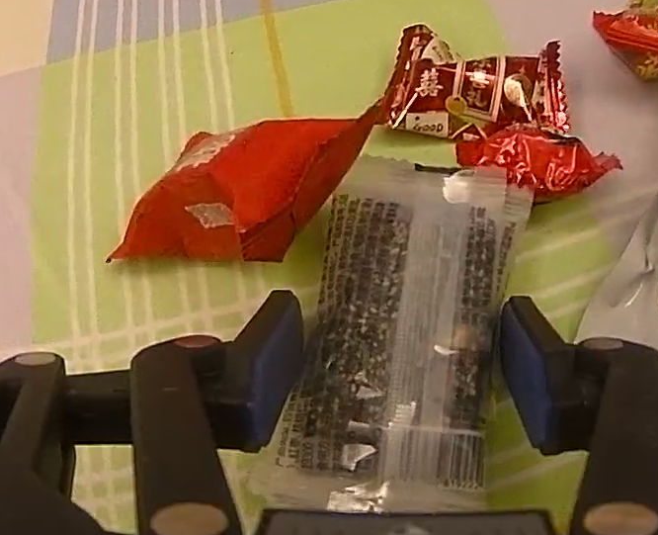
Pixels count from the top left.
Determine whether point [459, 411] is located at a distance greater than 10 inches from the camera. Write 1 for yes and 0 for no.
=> 0
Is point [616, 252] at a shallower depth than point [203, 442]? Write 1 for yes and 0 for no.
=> 0
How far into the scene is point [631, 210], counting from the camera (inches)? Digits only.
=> 7.4
